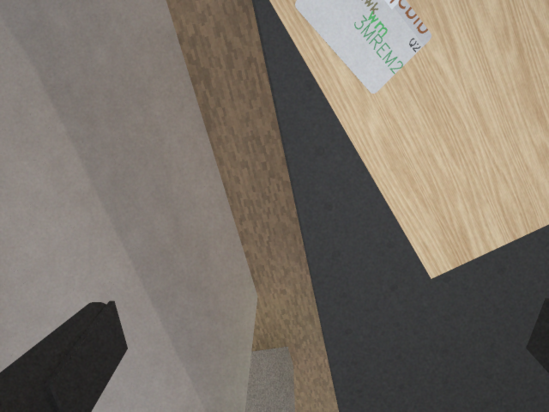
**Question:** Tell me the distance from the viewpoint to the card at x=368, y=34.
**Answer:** Approximately 21.4 centimeters

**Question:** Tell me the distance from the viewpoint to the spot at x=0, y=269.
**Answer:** Approximately 30.3 centimeters

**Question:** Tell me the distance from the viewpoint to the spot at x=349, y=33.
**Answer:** Approximately 21.4 centimeters

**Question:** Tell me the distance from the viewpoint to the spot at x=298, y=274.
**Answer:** Approximately 135.7 centimeters

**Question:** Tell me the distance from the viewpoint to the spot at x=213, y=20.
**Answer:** Approximately 95.5 centimeters

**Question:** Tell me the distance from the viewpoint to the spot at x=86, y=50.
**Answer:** Approximately 50.4 centimeters

